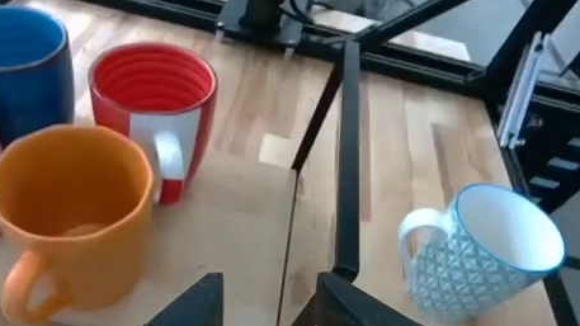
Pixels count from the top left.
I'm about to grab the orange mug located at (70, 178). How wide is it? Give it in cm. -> 7.5 cm
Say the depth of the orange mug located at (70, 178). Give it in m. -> 0.277 m
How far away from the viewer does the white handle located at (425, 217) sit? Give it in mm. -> 321 mm
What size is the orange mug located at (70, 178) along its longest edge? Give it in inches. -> 4.7 in
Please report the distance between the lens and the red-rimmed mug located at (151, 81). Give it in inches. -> 12.6 in
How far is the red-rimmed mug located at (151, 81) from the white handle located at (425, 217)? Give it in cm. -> 24.0 cm
